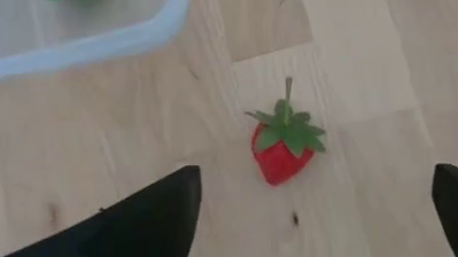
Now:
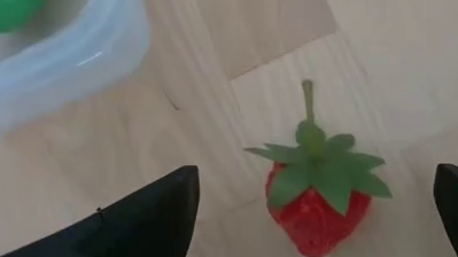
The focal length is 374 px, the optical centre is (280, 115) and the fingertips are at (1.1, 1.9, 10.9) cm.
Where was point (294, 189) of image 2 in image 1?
[271, 141]
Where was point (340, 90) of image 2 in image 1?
[307, 82]
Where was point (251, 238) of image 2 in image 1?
[235, 167]
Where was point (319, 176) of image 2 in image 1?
[287, 135]
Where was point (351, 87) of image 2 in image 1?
[315, 82]
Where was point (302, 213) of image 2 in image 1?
[273, 157]
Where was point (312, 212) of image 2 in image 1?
[279, 157]
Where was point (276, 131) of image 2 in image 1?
[260, 102]
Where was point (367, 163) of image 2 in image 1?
[316, 132]
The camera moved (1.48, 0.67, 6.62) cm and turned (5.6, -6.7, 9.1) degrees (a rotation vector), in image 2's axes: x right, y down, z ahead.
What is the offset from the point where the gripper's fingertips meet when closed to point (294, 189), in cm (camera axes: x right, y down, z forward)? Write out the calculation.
Same point in image 1: (271, 141)
Lens distortion: small
With the camera's turn undone = (271, 141) rotated by (-5.6, 6.7, -9.1) degrees = (322, 176)
Shift in x = 322 - 294 = 28 px
Pixels from centre = 322 - 280 = 42 px
Depth = (focal length × move right - pixels from centre × move ahead) / shift = (374 × 1.48 - 42 × 6.62) / 28 = (553.52 - 278.04) / 28 = 275.48 / 28 = 9.8 cm
Right of the camera = (x - centre x) × depth / focal length = (294 - 280) × 9.8 / 374 = 0.4 cm
Down from the camera = (y - centre y) × depth / focal length = (189 - 115) × 9.8 / 374 = 1.9 cm
Offset = (right, down, depth) - fingertips = (0.4, 1.9, 9.8) - (1.1, 1.9, 10.9) = (-0.7, 0.0, -1.1) cm
Would the fingertips close on that exact spot? yes
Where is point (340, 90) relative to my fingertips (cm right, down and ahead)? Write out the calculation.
Same point in image 1: (307, 82)
Lens distortion: small
With the camera's turn undone = (307, 82) rotated by (-5.6, 6.7, -9.1) degrees = (348, 111)
Shift in y = 111 - 90 = 21 px
Pixels from centre = 111 - 115 = -4 px
Depth = (focal length × move down - pixels from centre × move ahead) / shift = (374 × 0.67 - (-4) × 6.62) / 21 = (250.58 - (-26.48)) / 21 = 277.06 / 21 = 13.2 cm
Right of the camera = (x - centre x) × depth / focal length = (340 - 280) × 13.2 / 374 = 2.1 cm
Down from the camera = (y - centre y) × depth / focal length = (90 - 115) × 13.2 / 374 = -0.9 cm
Offset = (right, down, depth) - fingertips = (2.1, -0.9, 13.2) - (1.1, 1.9, 10.9) = (1.0, -2.8, 2.3) cm
Would the fingertips close on that exact spot? no
